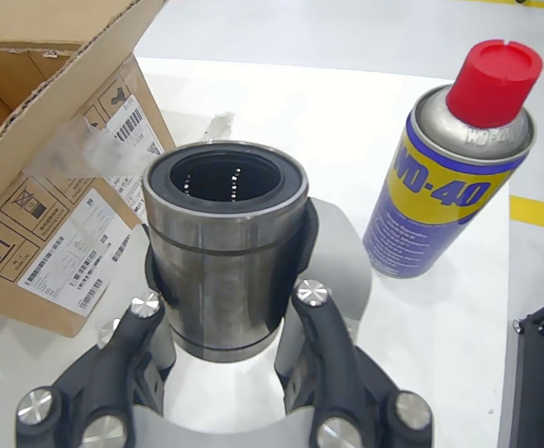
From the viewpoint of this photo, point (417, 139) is 18.1 centimeters away.
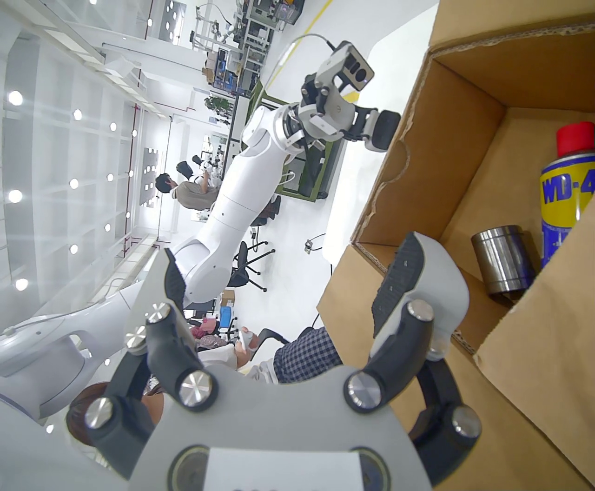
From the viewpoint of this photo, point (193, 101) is 544.2 centimeters away.
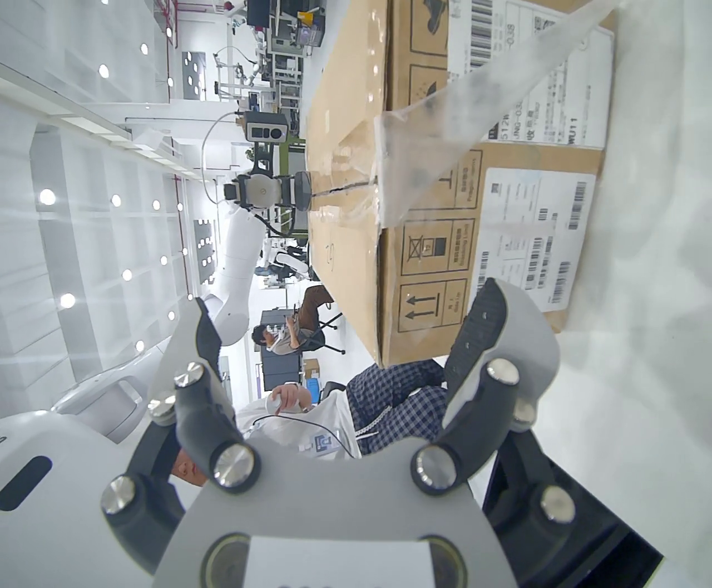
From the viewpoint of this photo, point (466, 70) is 14.1 centimeters away.
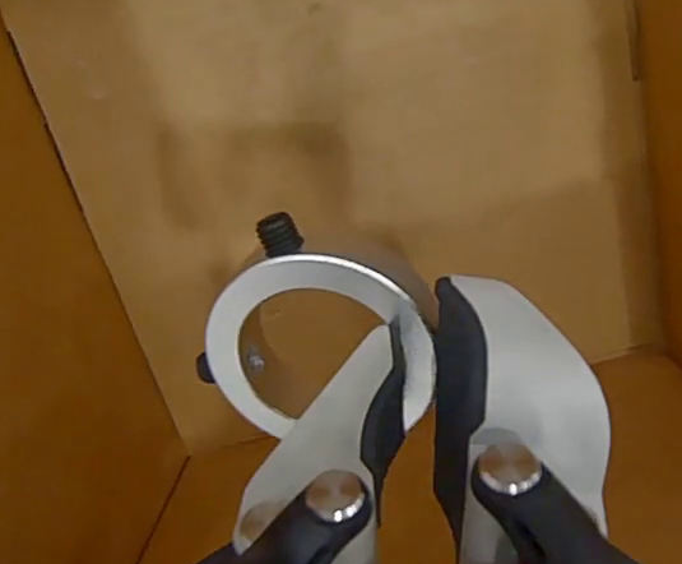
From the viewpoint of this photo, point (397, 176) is 24.0 centimeters away.
